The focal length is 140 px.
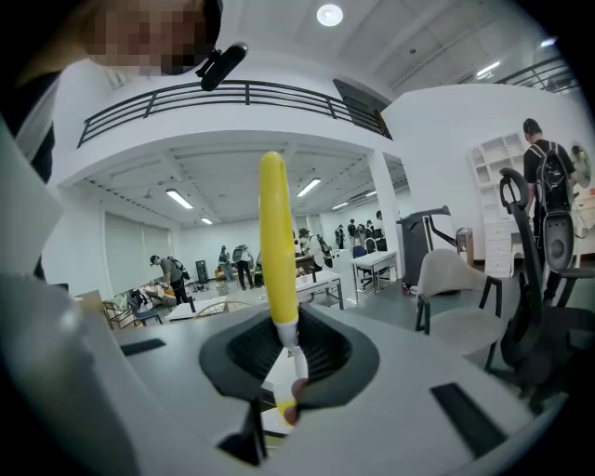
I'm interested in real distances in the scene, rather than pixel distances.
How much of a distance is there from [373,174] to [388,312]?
229.3 cm

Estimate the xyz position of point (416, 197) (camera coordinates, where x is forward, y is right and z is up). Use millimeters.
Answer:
(2320, 2491, 769)

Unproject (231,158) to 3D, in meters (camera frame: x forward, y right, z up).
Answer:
(2.166, -1.138, 1.345)

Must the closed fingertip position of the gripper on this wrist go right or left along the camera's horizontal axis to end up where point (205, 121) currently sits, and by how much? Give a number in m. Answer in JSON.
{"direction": "left", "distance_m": 1.045}

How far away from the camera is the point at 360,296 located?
83.55 inches

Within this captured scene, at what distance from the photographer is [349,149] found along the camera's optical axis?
2.082 m

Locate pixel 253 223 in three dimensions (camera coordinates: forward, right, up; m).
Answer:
(5.867, -1.859, 0.479)

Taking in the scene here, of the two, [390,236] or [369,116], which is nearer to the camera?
[390,236]

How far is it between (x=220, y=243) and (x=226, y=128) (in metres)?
5.025

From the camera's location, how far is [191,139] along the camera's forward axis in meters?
1.224

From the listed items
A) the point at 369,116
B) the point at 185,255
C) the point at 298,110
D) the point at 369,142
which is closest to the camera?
the point at 298,110

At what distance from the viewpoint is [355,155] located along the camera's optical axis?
110.67 inches

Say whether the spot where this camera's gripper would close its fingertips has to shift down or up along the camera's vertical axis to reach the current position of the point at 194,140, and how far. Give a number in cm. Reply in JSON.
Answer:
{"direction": "up", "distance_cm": 116.6}

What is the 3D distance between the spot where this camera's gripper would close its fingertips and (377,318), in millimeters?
1741

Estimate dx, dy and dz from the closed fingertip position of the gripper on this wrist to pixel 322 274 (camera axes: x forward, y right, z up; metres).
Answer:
(1.752, 0.358, -0.496)

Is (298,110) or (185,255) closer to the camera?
(298,110)

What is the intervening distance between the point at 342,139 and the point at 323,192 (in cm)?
306.7

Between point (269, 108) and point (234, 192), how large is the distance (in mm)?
2523

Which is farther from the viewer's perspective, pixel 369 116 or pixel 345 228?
pixel 345 228

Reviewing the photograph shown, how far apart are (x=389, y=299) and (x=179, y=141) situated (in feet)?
10.825

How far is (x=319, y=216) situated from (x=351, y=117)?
3.437 m

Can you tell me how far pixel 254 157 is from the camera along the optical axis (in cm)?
229.7

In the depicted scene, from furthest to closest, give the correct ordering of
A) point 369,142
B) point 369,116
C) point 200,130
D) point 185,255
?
point 185,255 > point 369,116 > point 369,142 > point 200,130

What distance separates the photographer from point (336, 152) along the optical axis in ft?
8.490

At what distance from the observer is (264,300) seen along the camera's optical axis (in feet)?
10.028

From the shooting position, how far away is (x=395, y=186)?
4.678 m

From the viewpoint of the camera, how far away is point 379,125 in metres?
2.673
